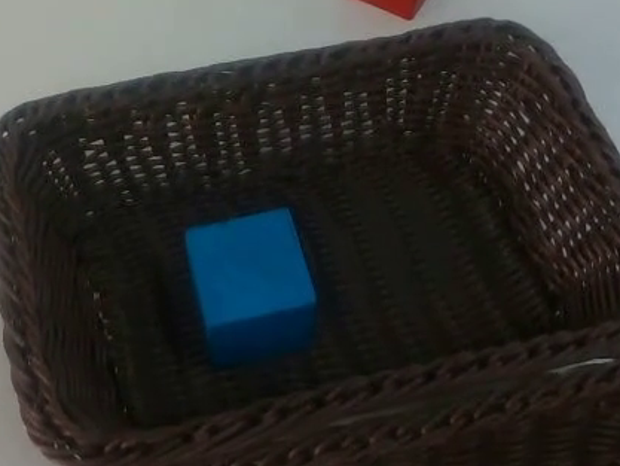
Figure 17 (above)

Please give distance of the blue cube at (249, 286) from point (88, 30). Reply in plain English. The blue cube at (249, 286) and point (88, 30) are 24.1 centimeters apart.
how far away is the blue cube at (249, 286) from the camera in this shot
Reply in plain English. Relative to the camera, the blue cube at (249, 286) sits at a depth of 39.4 centimeters.
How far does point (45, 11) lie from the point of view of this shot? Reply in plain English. The depth of point (45, 11) is 56.0 centimeters.
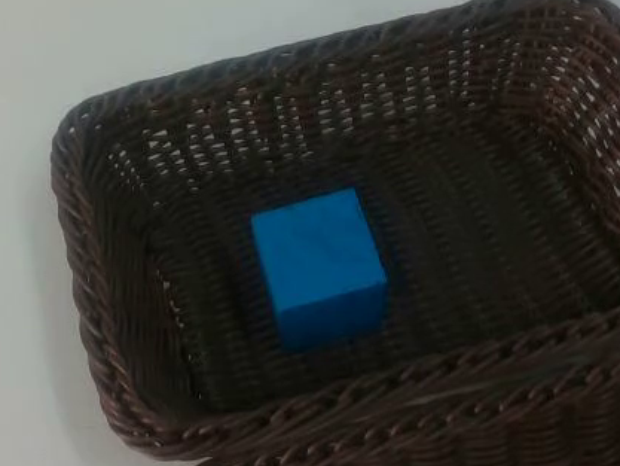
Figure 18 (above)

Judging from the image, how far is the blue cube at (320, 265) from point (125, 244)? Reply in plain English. The real-world distance between the blue cube at (320, 265) and point (125, 244) is approximately 10.0 centimeters.
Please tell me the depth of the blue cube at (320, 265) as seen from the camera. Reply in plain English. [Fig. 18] The distance from the camera to the blue cube at (320, 265) is 39.6 centimeters.
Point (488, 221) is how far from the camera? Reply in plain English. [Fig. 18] The scene depth at point (488, 221) is 47.2 centimeters.
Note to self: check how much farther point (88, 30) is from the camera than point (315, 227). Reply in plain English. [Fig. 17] The additional distance from the camera to point (88, 30), beyond point (315, 227), is 7.6 centimeters.
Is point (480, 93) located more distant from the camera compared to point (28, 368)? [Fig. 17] yes
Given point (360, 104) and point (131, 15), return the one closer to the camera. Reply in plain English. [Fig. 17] When point (360, 104) and point (131, 15) are compared by distance to the camera, the closer is point (360, 104).
